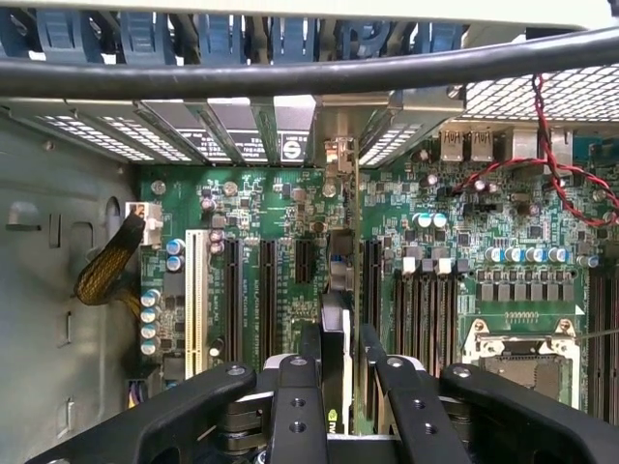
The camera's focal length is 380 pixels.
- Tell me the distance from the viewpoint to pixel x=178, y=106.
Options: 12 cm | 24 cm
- 12 cm
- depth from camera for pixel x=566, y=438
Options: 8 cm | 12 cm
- 8 cm
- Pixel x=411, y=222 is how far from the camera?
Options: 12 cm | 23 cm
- 23 cm
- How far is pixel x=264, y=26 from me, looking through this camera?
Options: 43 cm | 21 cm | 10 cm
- 10 cm
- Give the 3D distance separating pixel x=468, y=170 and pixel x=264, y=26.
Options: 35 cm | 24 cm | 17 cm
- 17 cm
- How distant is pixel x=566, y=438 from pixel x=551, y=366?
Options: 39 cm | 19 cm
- 19 cm
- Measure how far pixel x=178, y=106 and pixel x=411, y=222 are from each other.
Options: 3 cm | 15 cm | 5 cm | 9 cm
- 15 cm
